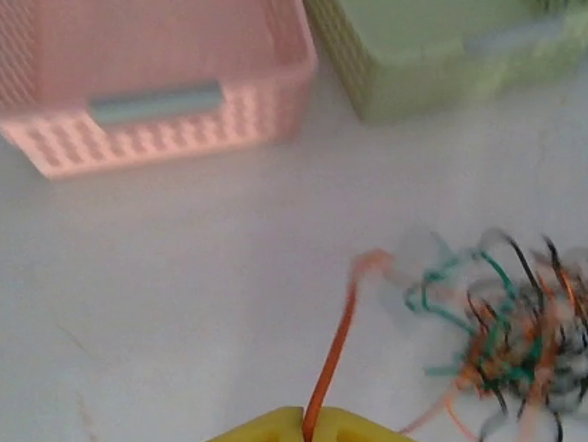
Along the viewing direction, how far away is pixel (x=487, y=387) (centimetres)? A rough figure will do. 34 centimetres
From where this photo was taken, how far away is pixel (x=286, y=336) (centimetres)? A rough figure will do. 36 centimetres
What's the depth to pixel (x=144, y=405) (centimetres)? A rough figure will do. 33 centimetres
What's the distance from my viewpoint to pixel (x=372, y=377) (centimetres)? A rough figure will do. 35 centimetres
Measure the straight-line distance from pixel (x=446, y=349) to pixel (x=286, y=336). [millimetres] 103 millimetres
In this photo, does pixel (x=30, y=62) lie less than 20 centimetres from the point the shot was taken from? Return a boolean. False
